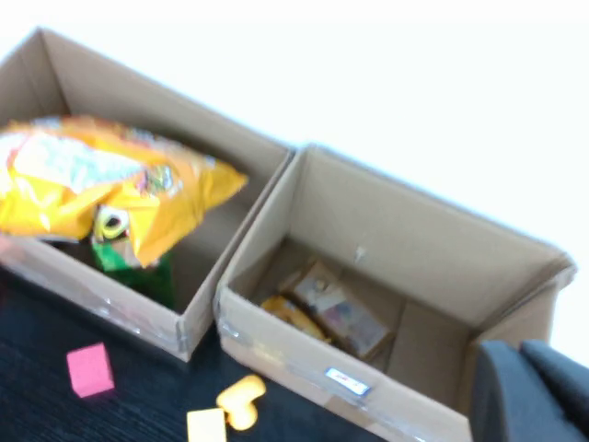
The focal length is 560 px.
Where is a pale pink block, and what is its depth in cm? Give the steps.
Pixel: (90, 375)
Opposite edges: (84, 347), (95, 394)
Size in pixels = √((95 − 84)² + (394 − 347)²) = 48 px
True size ≈ 5.1 cm
Distance from the camera = focal length × true size / size in pixels = 560 × 5.1 / 48 = 59.5 cm
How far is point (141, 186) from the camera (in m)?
0.467
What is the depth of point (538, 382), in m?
0.097
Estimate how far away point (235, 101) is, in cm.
57.0
